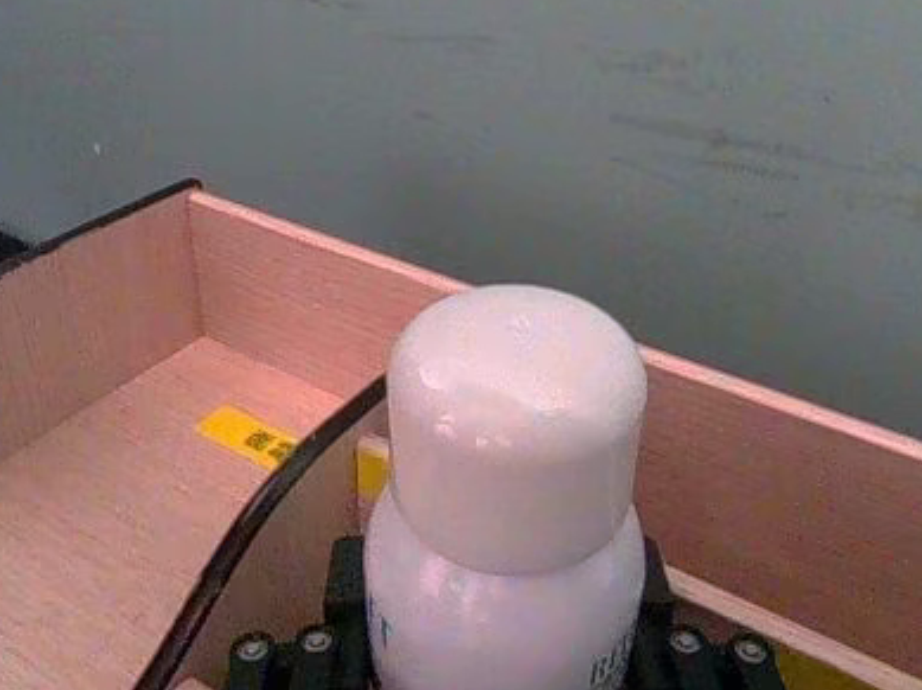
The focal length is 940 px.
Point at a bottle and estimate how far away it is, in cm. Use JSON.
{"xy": [501, 548], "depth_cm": 11.7}
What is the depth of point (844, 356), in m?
0.281
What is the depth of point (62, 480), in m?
0.257
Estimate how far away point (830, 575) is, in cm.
21.8
